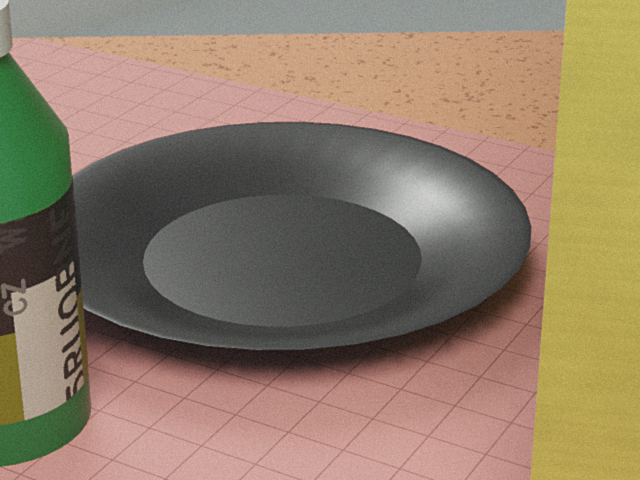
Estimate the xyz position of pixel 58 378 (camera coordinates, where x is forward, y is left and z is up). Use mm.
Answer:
(462, 78, -41)

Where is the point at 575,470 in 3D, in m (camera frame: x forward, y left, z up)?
(0.405, -0.067, -0.060)

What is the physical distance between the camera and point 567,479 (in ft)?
1.334

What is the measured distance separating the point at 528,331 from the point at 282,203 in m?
0.126

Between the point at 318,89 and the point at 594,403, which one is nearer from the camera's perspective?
the point at 594,403

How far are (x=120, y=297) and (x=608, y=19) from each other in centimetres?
23.5

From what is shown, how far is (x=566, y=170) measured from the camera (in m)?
0.367

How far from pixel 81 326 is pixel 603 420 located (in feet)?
0.538

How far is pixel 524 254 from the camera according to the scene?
1.781 ft

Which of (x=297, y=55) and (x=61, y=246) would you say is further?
(x=297, y=55)

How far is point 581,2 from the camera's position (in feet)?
1.140

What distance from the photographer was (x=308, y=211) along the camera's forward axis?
0.606m

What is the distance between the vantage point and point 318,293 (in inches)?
21.60

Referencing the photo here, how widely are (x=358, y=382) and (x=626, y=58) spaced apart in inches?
7.30

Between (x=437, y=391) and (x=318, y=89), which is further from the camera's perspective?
(x=318, y=89)

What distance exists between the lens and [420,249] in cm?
57.8

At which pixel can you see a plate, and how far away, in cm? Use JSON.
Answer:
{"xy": [292, 235], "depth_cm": 58.8}

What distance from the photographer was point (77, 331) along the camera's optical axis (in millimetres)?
467
